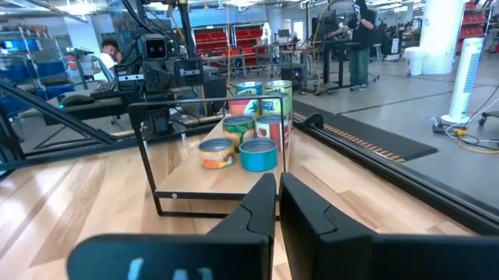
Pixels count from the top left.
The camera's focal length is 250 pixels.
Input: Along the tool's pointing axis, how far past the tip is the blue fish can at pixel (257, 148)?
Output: ~11.9 in.
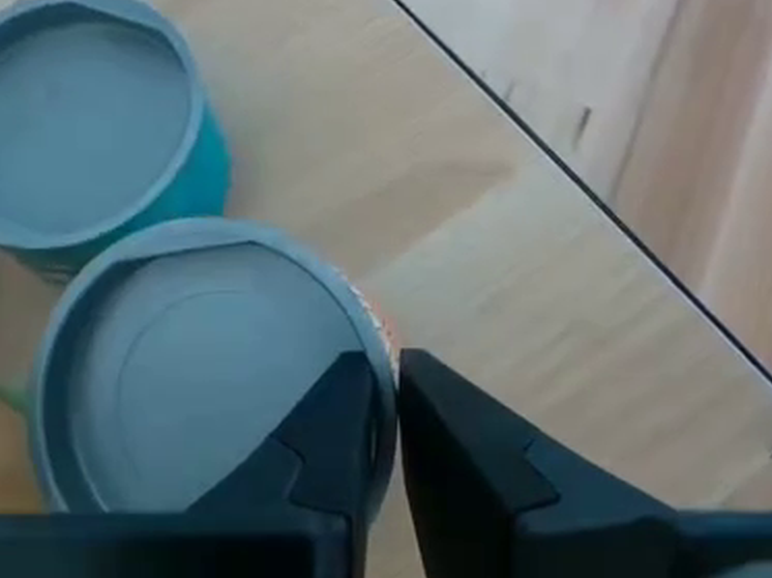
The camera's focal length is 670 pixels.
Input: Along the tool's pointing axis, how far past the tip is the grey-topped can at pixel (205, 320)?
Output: ~0.3 in.
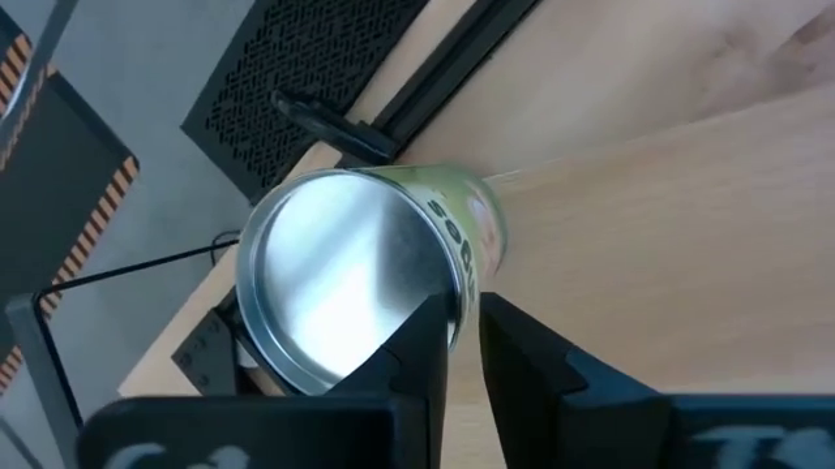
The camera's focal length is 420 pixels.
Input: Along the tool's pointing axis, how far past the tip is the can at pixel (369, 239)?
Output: ~0.8 in.
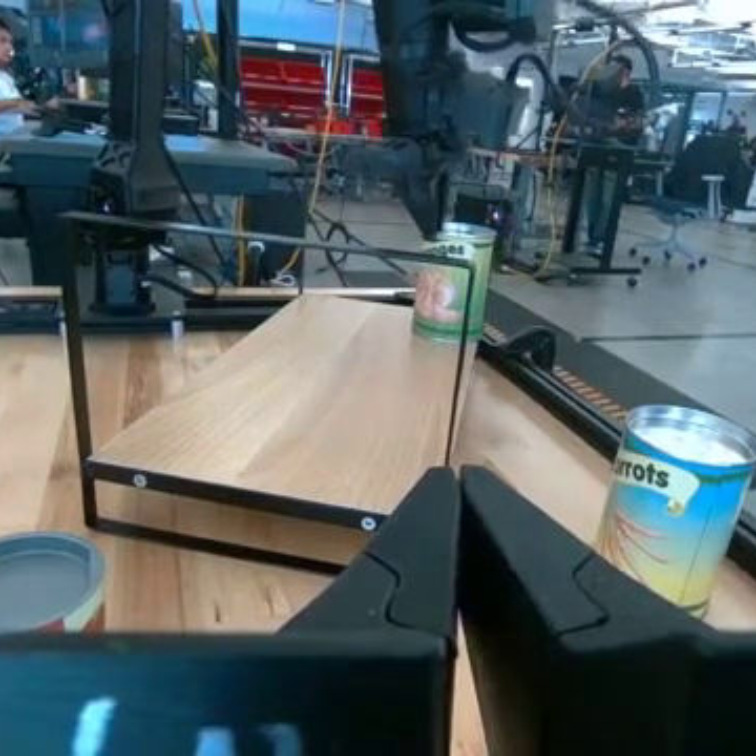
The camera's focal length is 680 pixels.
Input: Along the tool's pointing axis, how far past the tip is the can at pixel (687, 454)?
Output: ~8.0 in.
